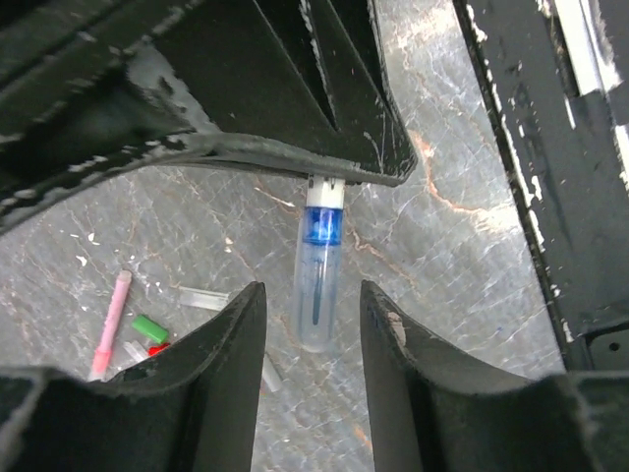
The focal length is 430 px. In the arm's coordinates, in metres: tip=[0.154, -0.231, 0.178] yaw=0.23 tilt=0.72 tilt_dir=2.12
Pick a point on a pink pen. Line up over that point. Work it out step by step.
Pink pen: at (124, 279)
Spot straight below the gripper: (311, 290)
Offset right in the picture ≈ -0.213 m
Offset up in the picture ≈ -0.062 m (measured in the arm's xy plane; from this camera angle, the point appears above the landing spot)
Picture right, in the arm's axes = (cos(yaw), sin(yaw)) = (cos(0.23), sin(0.23)) = (0.974, 0.228)
Picture up, in the arm's axes = (-sin(yaw), cos(yaw)) = (-0.228, 0.974)
Move = offset right × picture right + offset up × picture up = -0.213 × (0.974, 0.228) + (-0.062) × (-0.228, 0.974) = (-0.193, -0.109) m
Target = tip + move = (0.154, -0.231) + (-0.193, -0.109) = (-0.039, -0.340) m
Distance to move = √((-0.193)² + (-0.109)²) = 0.222 m
Lined up before the move (within 0.02 m)? 0.222 ≥ 0.02, so no
